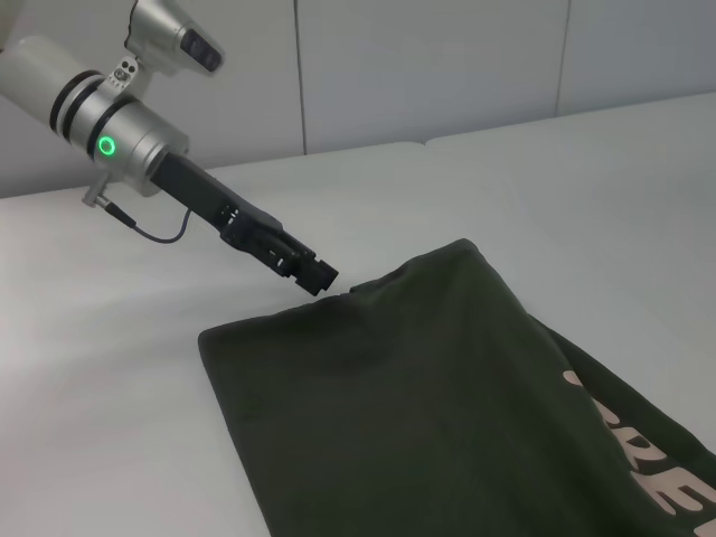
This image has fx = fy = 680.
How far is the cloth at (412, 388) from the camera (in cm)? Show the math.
Physical size ≈ 29.3 cm
Edges: (214, 388), (630, 388)
Size in the image = 630 − 214 = 416 px
Distance from the camera = focal length × physical size ÷ size in the image = 680 × 29.3 ÷ 416 = 47.9 cm
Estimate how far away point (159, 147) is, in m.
0.491
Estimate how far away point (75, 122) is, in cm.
48.1
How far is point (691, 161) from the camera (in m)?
0.845
